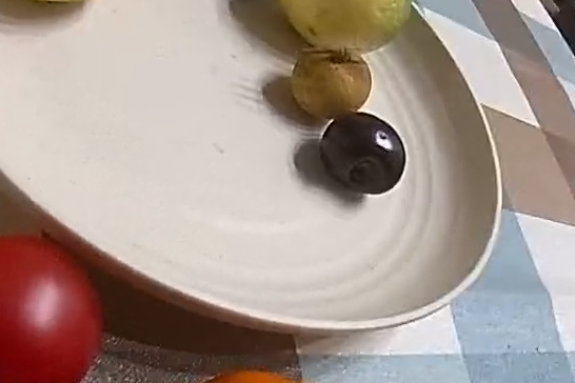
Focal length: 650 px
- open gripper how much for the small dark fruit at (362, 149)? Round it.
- 3 cm
